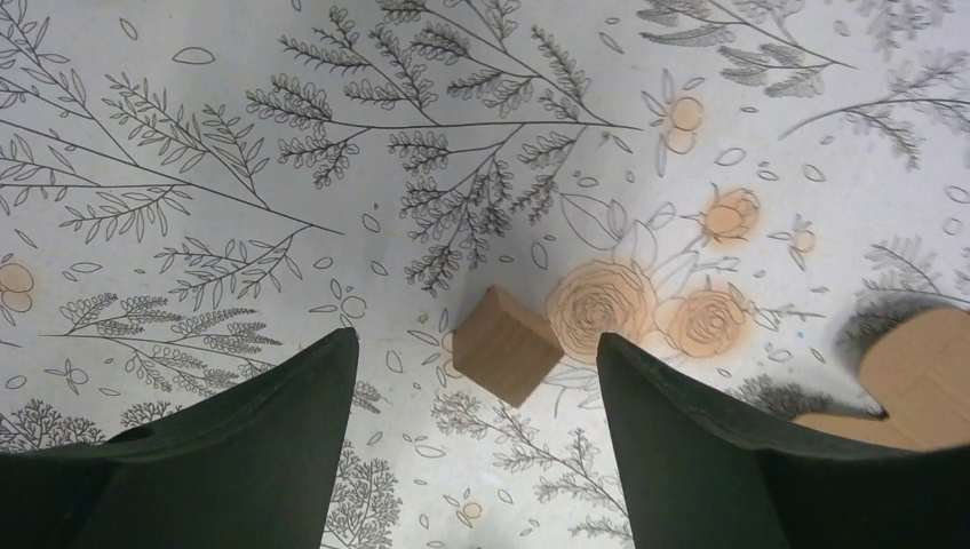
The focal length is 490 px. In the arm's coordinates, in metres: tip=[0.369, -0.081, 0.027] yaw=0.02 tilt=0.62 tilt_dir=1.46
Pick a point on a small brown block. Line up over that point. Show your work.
Small brown block: at (500, 344)
Going straight down, the gripper lands at: (480, 341)
Error right in the picture ≈ 0.006 m
Error up in the picture ≈ 0.001 m
Picture right, in the arm's axes = (cos(yaw), sin(yaw)) = (cos(0.02), sin(0.02)) = (1.000, 0.020)
Picture up, in the arm's axes = (-sin(yaw), cos(yaw)) = (-0.020, 1.000)
Move = error right * picture right + error up * picture up = 0.006 * (1.000, 0.020) + 0.001 * (-0.020, 1.000) = (0.006, 0.001) m
Target = tip + move = (0.369, -0.081) + (0.006, 0.001) = (0.375, -0.080) m
Length of the move = sqrt(0.006^2 + 0.001^2) = 0.006 m
Already lined up (within 0.02 m)? 0.006 < 0.02, so yes
